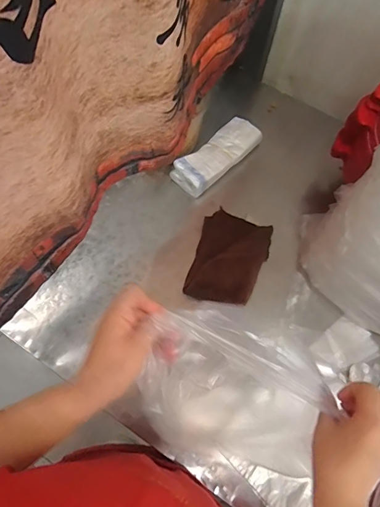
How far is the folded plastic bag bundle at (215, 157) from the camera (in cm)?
79.1
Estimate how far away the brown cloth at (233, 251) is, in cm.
68.8
